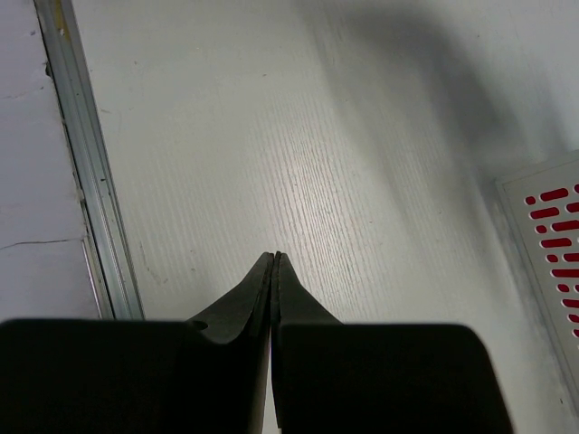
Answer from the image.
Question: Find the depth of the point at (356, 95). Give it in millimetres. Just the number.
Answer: 300

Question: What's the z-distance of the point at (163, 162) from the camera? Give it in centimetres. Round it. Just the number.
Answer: 27

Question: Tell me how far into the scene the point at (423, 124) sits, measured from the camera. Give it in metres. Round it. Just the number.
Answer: 0.30

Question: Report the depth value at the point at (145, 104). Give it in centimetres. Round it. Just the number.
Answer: 27

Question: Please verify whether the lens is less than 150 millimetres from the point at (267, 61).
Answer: no

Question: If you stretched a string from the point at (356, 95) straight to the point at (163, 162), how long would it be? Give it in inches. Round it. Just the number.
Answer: 7

